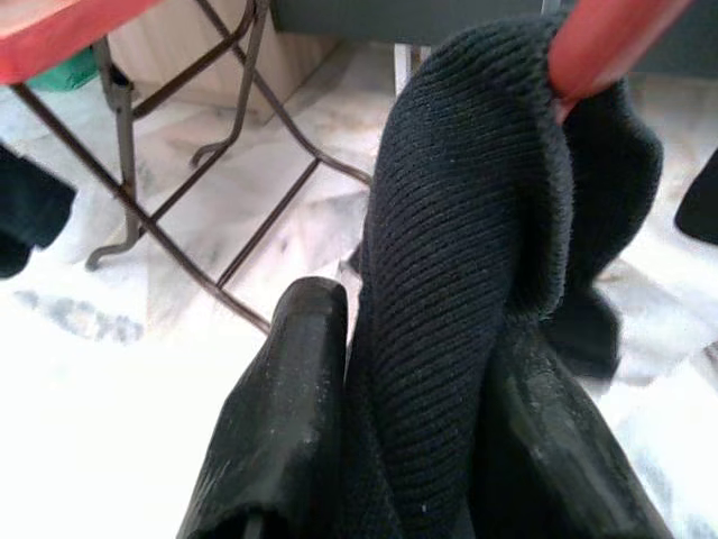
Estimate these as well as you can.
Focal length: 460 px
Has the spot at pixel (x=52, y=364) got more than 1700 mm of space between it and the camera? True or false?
False.

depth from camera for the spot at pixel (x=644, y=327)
Approximately 81.5 cm.

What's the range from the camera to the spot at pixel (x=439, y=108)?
It's 6.5 cm away.

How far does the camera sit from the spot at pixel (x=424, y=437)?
Around 6.1 cm.

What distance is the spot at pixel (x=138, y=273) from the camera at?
About 98.7 cm.

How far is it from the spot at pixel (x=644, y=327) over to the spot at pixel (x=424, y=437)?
Roughly 91.1 cm in a straight line.

